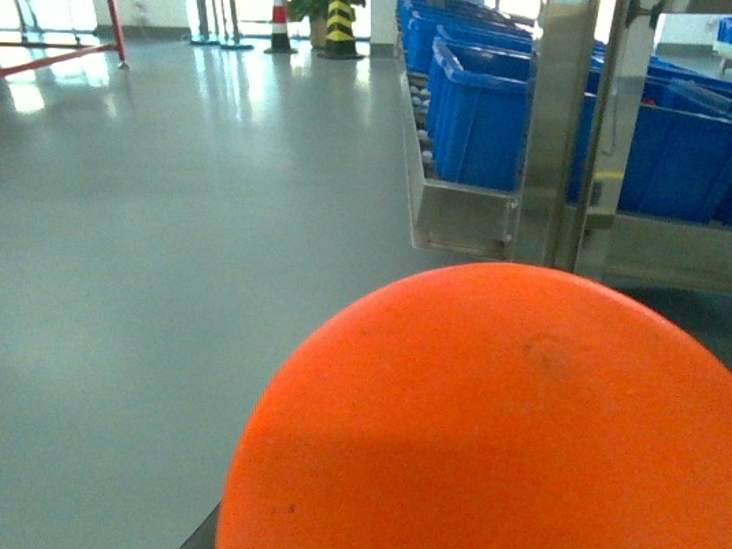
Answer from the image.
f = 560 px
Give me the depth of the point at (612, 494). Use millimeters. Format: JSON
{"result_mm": 65}
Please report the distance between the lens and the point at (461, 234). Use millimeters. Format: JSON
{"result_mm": 834}
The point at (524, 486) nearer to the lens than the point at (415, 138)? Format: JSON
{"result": true}
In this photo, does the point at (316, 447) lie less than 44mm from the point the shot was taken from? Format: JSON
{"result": false}
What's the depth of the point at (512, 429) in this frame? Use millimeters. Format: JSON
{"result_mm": 70}
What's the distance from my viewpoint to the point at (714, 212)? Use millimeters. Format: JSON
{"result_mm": 892}
